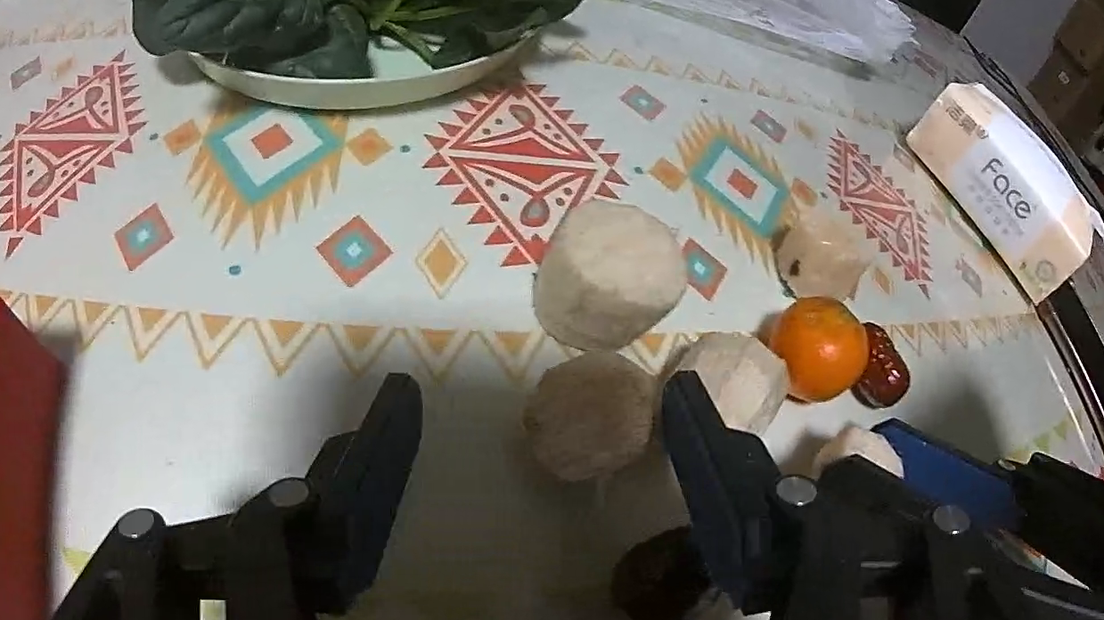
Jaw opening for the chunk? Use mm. The chunk: about 30 mm.
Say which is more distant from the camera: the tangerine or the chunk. That would be the tangerine.
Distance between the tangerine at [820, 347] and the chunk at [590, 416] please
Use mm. About 74 mm, straight-line.
